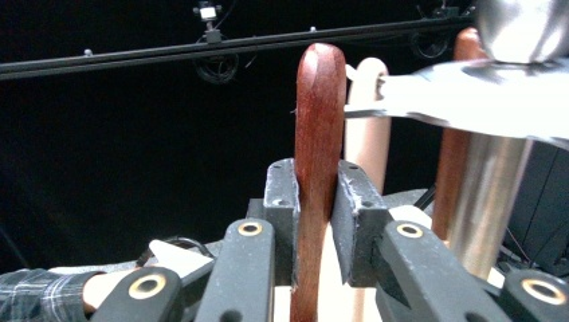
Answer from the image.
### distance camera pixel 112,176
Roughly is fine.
43 inches or so.

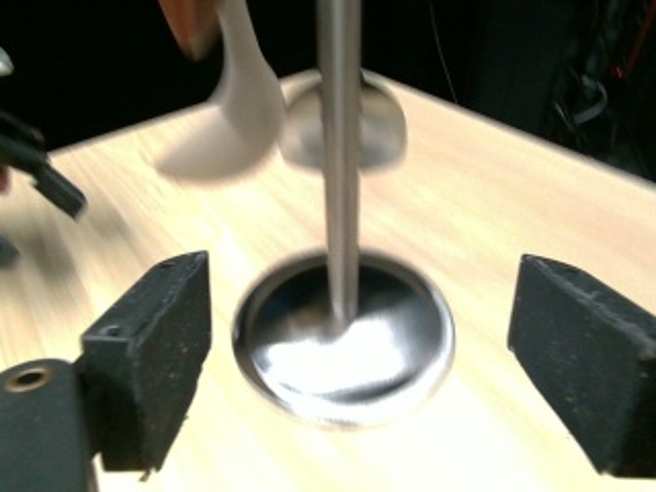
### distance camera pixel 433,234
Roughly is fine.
15 inches or so.

